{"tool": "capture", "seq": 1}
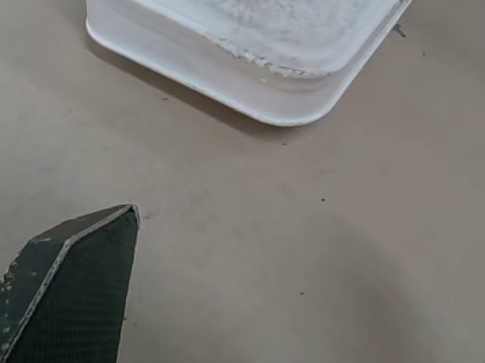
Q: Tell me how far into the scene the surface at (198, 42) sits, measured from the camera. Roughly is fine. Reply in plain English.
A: Estimated at 14 cm.
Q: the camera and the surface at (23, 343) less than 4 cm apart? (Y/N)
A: N.
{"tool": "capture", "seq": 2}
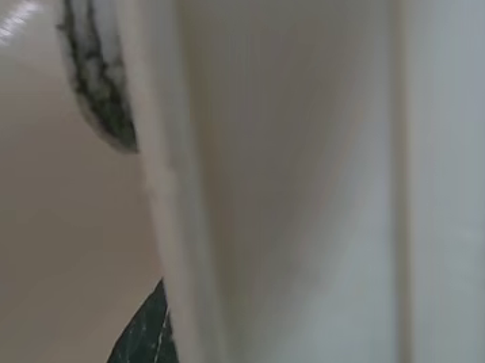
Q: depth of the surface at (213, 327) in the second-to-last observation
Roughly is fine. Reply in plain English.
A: Its depth is about 13 cm.
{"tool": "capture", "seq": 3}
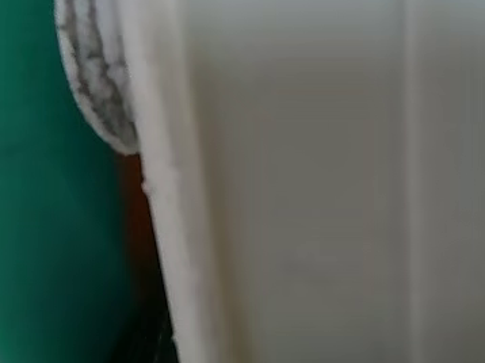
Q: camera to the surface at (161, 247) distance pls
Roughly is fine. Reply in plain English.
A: That's 5 cm.
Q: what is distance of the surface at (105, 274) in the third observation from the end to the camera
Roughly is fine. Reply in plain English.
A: Estimated at 9 cm.
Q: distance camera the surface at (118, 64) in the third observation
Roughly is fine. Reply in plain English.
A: Estimated at 6 cm.
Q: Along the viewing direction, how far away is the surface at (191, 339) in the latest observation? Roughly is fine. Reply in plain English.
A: Somewhere near 5 cm.
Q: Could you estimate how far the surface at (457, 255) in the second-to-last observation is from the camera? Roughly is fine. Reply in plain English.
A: The surface at (457, 255) in the second-to-last observation sits about 6 cm away.
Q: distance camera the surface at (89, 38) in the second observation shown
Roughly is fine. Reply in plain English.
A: The surface at (89, 38) in the second observation shown sits about 6 cm away.
